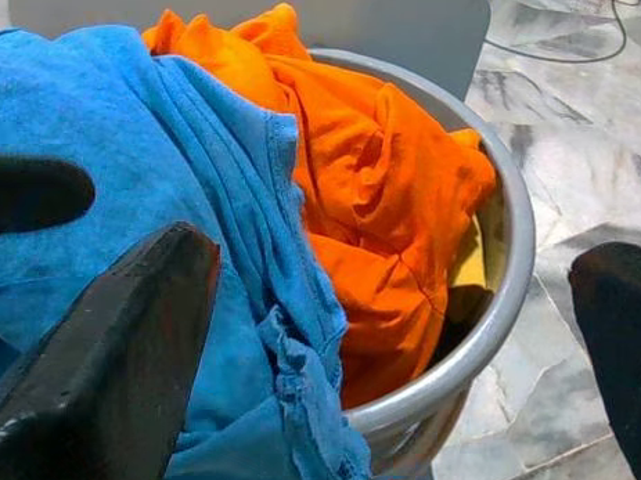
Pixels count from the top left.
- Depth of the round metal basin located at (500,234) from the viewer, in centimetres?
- about 35.0 cm
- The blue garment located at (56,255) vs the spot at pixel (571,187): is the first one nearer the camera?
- yes
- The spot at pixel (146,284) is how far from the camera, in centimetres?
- about 7.6 cm
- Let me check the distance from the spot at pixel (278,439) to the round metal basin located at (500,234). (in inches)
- about 8.1 in
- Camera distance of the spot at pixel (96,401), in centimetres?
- about 6.0 cm
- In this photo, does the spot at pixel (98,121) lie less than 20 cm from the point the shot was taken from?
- no
